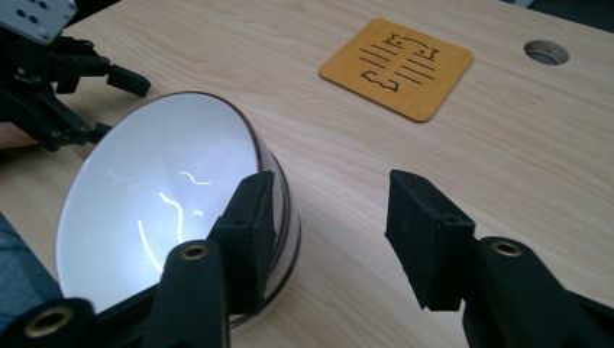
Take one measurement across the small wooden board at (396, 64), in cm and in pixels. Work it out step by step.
True span ~ 13.7 cm
Edge pixels: (349, 42), (450, 89)
Apparent span = sqrt((450 - 349)**2 + (89 - 42)**2) = 111 px
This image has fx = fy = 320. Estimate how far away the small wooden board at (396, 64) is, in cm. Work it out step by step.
Distance from the camera = focal length * true span / apparent span = 320 * 13.7 / 111 = 39.5 cm
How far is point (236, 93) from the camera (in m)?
0.359
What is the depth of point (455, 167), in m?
0.295
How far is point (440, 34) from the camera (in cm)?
41.1
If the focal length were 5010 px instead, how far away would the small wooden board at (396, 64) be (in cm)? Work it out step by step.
Distance from the camera = focal length * true span / apparent span = 5010 * 13.7 / 111 = 618.4 cm
